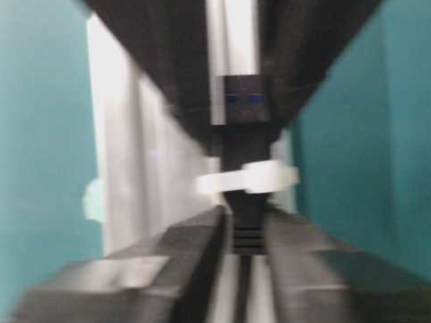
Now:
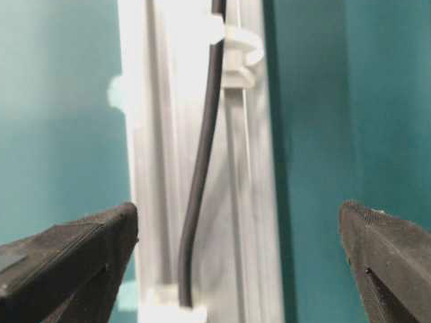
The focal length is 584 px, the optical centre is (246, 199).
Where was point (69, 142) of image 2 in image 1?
[31, 268]
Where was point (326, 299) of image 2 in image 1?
out of view
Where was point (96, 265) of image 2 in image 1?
on the gripper
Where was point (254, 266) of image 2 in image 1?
out of view
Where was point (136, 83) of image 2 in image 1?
[118, 199]
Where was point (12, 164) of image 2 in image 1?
out of view
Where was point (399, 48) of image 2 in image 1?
out of view
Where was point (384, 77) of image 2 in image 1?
out of view
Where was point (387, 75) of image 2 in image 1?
out of view
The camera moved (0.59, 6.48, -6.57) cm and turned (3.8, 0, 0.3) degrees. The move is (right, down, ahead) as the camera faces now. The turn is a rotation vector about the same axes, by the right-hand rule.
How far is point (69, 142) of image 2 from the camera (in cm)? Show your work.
Match in image 1: (31, 268)
Lens distortion: small
Corrected for the turn = (31, 268) rotated by (-3.8, 0, -0.3) degrees = (29, 309)
Parallax in y = 309 - 142 = 167 px
Pixels from centre = 309 - 199 = 110 px
Depth = (focal length × move down - pixels from centre × move ahead) / parallax = (584 × 6.48 - 110 × (-6.57)) / 167 = (3784.32 - (-722.7)) / 167 = 4507.02 / 167 = 27.0 cm
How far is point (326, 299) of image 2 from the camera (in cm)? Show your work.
Match in image 1: out of view, so can't triangulate
Depth by eye ≈ 27.4 cm
